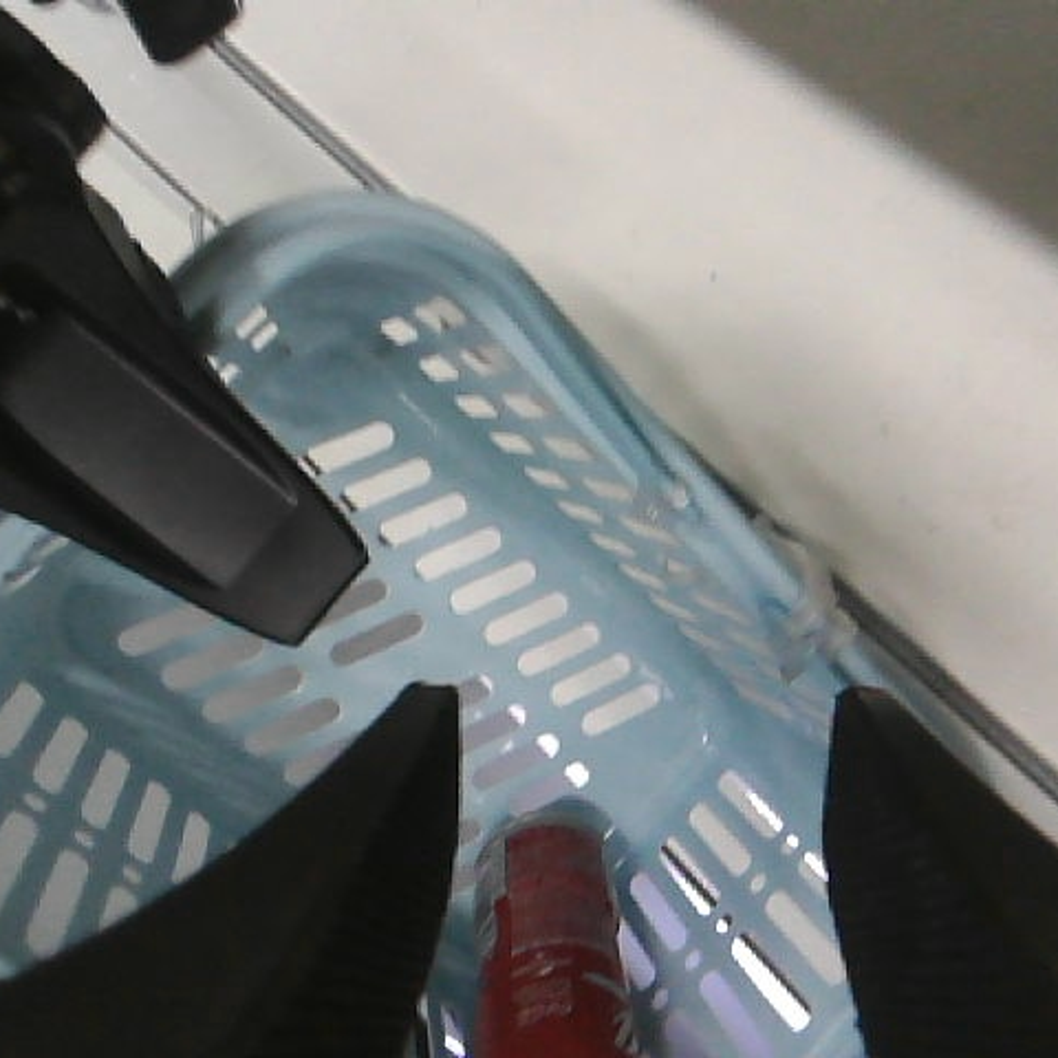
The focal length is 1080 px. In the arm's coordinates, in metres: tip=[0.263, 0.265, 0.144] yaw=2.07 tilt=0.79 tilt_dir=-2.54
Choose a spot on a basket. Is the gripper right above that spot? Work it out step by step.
Basket: pixel (497, 574)
Where the gripper would land: (710, 910)
Error right in the image ≈ -0.075 m
Error up in the image ≈ 0.113 m
Image right, in the arm's axes = (cos(yaw), sin(yaw)) = (cos(2.07), sin(2.07)) = (-0.479, 0.878)
Image up, in the arm's axes = (-sin(yaw), cos(yaw)) = (-0.878, -0.479)
Move = error right · image right + error up · image up = -0.075 · (-0.479, 0.878) + 0.113 · (-0.878, -0.479) = (-0.063, -0.120) m
New position = tip + move = (0.263, 0.265) + (-0.063, -0.120) = (0.200, 0.145) m
Distance to move = √((-0.063)² + (-0.120)²) = 0.136 m
Lined up (within 0.02 m)? 0.136 ≥ 0.02, so no
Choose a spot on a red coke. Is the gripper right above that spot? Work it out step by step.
Red coke: pixel (552, 935)
Where the gripper would land: (710, 910)
Error right in the image ≈ -0.047 m
Error up in the image ≈ -0.010 m
Image right, in the arm's axes = (cos(yaw), sin(yaw)) = (cos(2.07), sin(2.07)) = (-0.479, 0.878)
Image up, in the arm's axes = (-sin(yaw), cos(yaw)) = (-0.878, -0.479)
Move = error right · image right + error up · image up = -0.047 · (-0.479, 0.878) + (-0.010) · (-0.878, -0.479) = (0.031, -0.036) m
New position = tip + move = (0.263, 0.265) + (0.031, -0.036) = (0.294, 0.229) m
Distance to move = √(0.031² + (-0.036)²) = 0.048 m
Lined up (within 0.02 m)? 0.048 ≥ 0.02, so no
